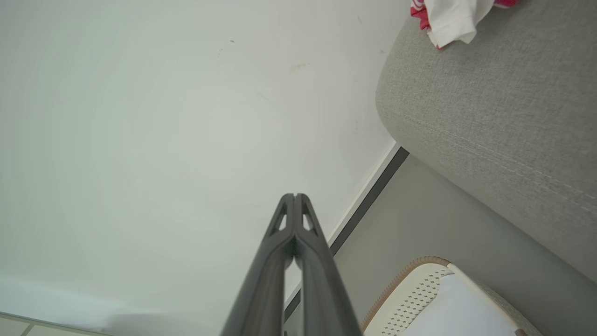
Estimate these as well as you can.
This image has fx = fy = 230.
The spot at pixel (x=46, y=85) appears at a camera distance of 52.0 cm.
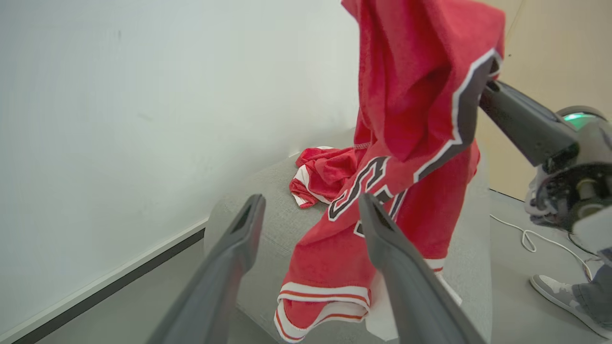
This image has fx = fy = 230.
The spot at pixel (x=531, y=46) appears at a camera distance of 99.4 cm.
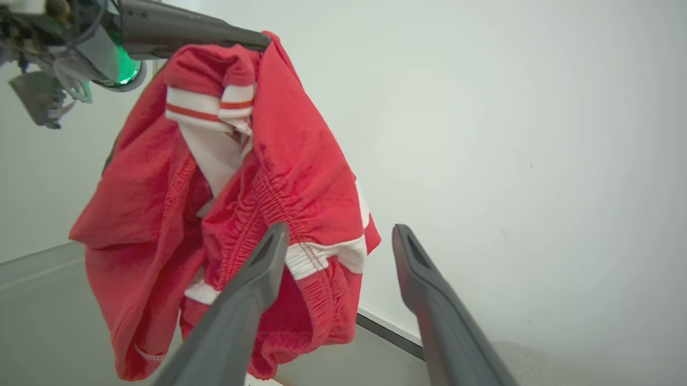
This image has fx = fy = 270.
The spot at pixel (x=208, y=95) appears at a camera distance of 14.1 cm.
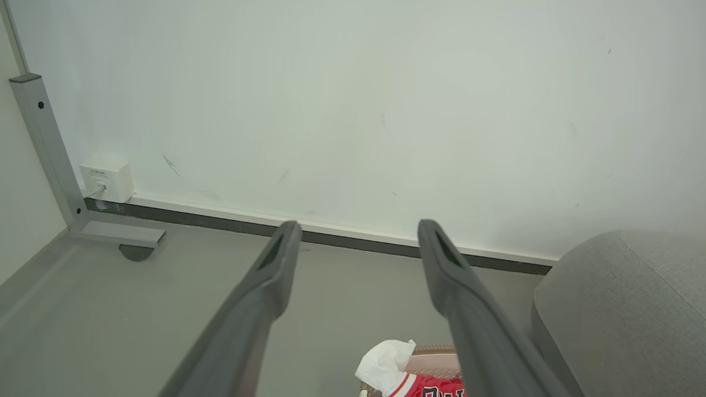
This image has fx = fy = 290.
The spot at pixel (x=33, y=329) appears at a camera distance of 48.9 cm.
